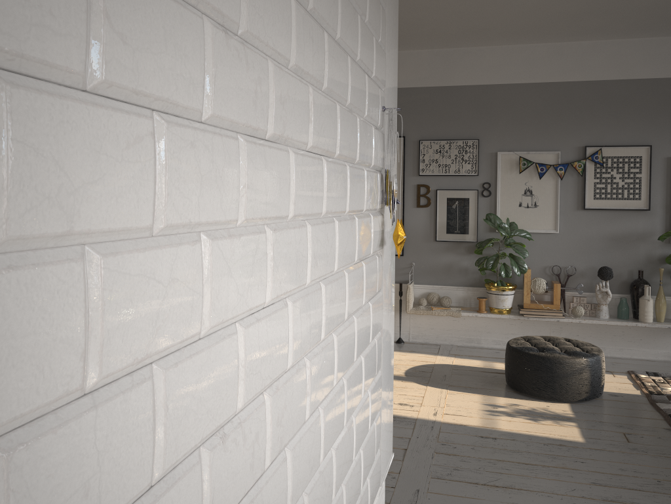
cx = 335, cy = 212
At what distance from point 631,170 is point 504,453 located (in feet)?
10.7

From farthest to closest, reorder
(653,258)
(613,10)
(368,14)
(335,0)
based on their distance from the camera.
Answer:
(653,258), (613,10), (368,14), (335,0)

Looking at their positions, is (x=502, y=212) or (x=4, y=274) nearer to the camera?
(x=4, y=274)

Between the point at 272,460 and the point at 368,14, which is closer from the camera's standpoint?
the point at 272,460

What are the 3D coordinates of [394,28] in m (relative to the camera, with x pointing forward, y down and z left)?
(1.88, -0.59, -0.19)

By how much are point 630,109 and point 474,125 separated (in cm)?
142

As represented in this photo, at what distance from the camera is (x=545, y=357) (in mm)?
4247

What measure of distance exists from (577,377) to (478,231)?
6.38 ft

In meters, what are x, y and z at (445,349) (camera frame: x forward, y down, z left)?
(5.70, 1.35, -1.09)

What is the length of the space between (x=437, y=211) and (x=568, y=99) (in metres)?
1.65

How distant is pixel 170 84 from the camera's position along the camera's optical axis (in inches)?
22.2

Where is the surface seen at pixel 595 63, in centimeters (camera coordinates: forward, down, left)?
(552, -142, -248)

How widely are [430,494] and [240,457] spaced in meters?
2.50

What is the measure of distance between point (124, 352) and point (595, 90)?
5828mm

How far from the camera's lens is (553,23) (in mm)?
4987

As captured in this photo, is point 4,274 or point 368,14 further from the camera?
point 368,14

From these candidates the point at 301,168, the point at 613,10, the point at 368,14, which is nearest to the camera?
the point at 301,168

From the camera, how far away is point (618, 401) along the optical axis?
14.0ft

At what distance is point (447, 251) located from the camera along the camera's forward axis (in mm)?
5909

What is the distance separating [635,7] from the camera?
4.56m

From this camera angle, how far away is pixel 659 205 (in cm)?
541

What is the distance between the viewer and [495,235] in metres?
5.79

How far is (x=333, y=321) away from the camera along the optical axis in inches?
46.4
